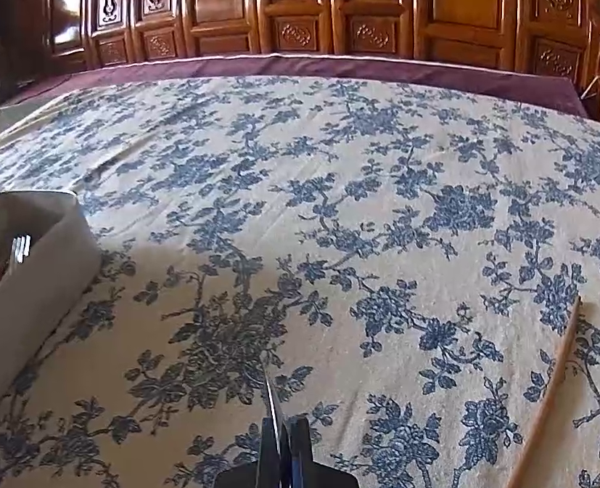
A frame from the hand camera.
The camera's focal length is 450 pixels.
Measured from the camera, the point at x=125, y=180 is 39.4 centimeters away.
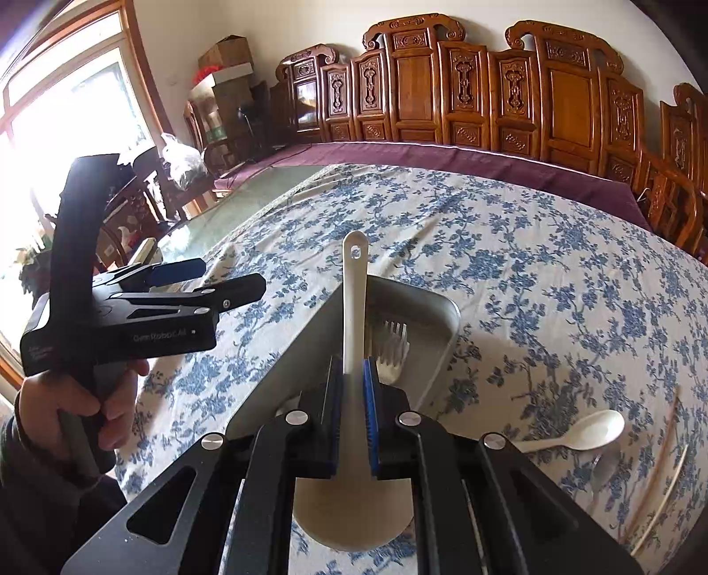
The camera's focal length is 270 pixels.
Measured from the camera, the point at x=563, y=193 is 59.6 centimeters away.
